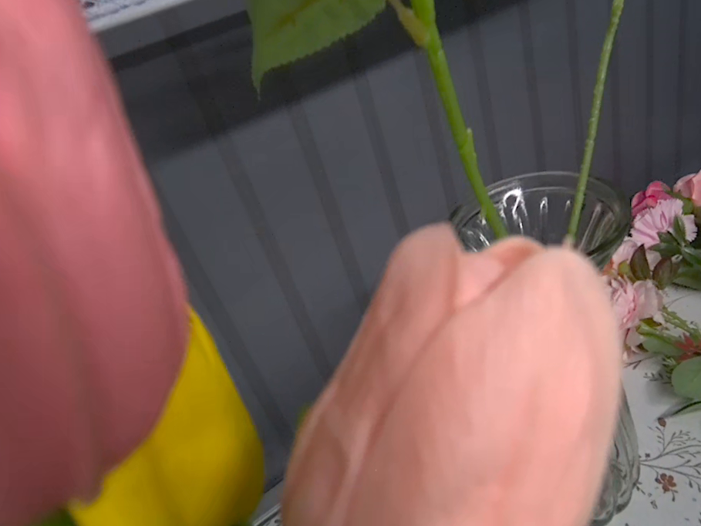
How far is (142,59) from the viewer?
33.1 cm

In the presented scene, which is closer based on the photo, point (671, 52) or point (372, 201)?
point (372, 201)

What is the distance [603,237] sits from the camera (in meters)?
0.24

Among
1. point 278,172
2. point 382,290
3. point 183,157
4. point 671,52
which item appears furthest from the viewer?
point 671,52

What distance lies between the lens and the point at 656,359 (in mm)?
421

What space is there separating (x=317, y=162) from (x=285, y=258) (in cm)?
7.3

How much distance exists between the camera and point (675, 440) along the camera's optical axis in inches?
14.20

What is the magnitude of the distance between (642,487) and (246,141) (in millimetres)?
360

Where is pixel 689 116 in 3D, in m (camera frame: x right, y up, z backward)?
(0.410, 0.166, -0.585)

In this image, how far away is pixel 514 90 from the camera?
45.6cm

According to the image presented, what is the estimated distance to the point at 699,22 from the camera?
543 millimetres

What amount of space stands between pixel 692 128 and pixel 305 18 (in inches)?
25.48

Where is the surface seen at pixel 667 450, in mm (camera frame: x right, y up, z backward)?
(237, -132, -356)

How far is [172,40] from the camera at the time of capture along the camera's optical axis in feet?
1.10

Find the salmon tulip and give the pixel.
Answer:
(454,445)

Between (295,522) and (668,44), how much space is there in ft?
2.06

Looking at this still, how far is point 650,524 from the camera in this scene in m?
0.32

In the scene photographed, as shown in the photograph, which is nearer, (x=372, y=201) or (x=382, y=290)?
(x=382, y=290)
